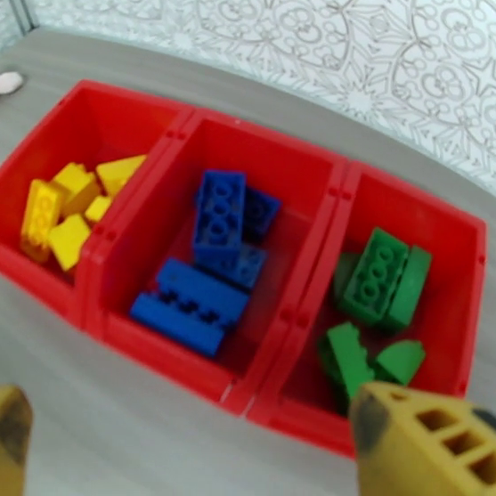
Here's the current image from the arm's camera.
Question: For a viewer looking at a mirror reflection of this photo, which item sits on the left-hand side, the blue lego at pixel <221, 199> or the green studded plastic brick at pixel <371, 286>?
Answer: the green studded plastic brick

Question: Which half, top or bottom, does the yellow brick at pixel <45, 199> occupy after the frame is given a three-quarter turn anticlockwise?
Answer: top

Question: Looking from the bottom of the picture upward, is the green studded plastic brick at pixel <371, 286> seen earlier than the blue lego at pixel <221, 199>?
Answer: yes

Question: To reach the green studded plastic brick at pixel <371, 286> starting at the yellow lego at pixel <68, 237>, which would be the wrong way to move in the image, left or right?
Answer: left

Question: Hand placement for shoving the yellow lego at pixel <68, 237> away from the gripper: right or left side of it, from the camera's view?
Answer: right

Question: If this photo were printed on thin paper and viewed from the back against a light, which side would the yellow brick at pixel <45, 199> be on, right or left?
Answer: right

